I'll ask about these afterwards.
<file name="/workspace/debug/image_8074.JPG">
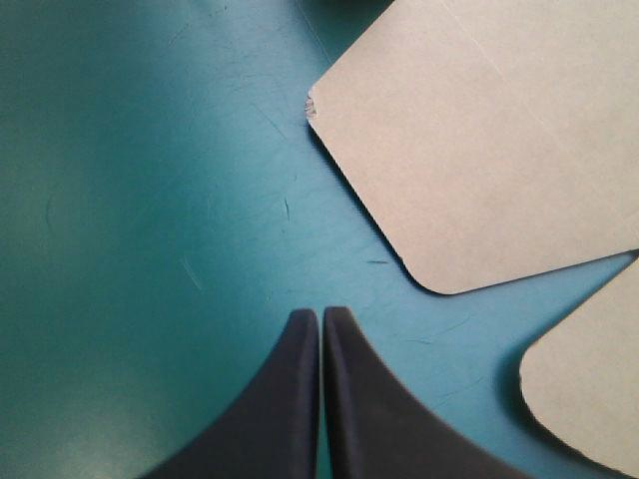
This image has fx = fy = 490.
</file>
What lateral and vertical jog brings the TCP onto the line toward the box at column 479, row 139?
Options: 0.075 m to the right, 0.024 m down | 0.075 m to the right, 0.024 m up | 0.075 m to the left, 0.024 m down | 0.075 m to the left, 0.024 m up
0.075 m to the right, 0.024 m up
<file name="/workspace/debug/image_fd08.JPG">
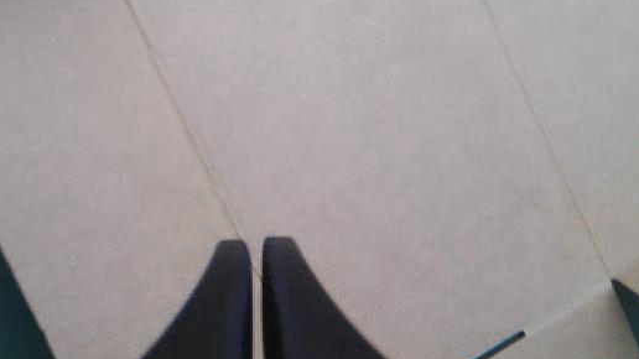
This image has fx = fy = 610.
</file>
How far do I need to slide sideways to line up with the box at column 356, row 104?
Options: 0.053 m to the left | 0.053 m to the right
0.053 m to the right
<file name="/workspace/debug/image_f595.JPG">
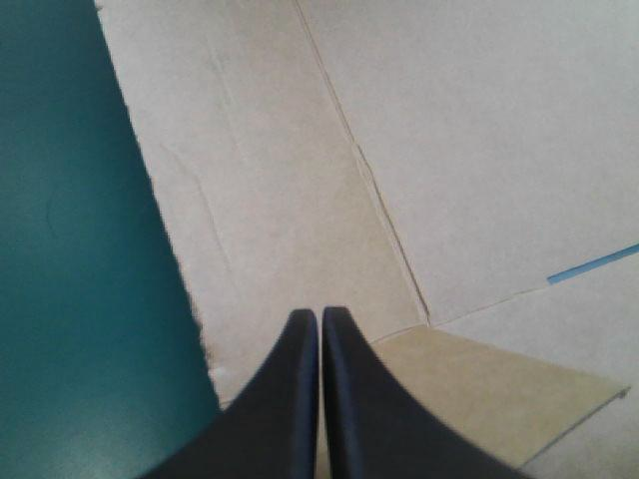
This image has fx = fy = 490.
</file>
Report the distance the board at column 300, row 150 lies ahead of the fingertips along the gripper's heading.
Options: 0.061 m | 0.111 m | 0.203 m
0.111 m
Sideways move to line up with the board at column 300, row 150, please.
0.007 m to the left
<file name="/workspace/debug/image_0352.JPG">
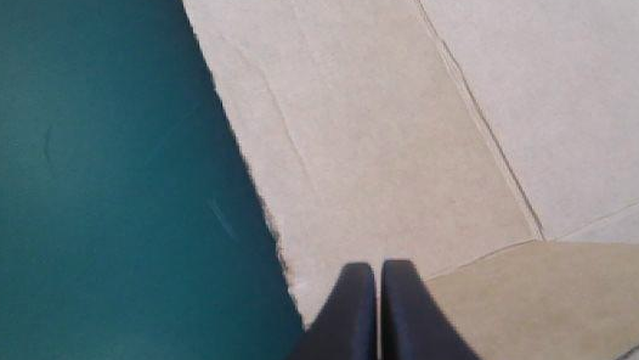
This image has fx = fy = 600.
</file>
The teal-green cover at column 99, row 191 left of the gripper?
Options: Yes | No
Yes
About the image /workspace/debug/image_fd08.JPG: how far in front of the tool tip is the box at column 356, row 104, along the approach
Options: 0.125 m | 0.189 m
0.189 m
